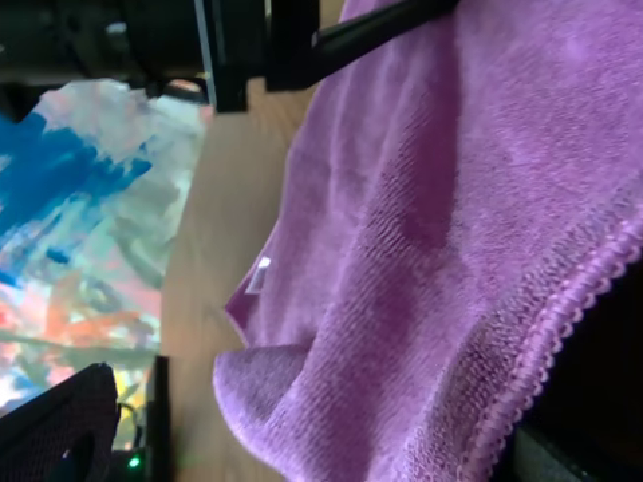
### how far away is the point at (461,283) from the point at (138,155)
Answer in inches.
Looks like 44.3 inches.

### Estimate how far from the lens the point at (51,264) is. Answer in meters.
I'd say 1.141 meters.

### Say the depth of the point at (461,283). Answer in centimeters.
About 14.0 centimeters.

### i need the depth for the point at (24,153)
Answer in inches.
Somewhere near 39.9 inches.

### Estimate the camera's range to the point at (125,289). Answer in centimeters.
Its depth is about 123.9 centimeters.

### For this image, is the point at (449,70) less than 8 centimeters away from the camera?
no

